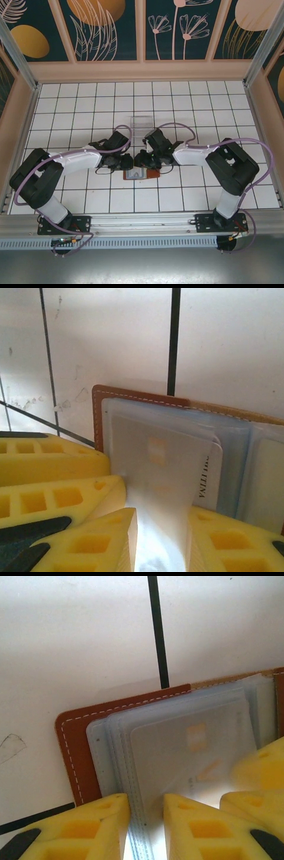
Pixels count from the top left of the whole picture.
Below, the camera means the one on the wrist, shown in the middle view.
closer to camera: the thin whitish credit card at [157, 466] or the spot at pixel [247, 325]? the spot at pixel [247, 325]
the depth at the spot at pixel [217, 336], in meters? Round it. 0.08 m
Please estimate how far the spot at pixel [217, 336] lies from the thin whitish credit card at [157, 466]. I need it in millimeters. 53 mm
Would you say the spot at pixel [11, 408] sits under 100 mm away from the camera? no
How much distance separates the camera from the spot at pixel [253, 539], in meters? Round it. 0.06 m
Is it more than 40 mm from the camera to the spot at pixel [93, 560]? yes
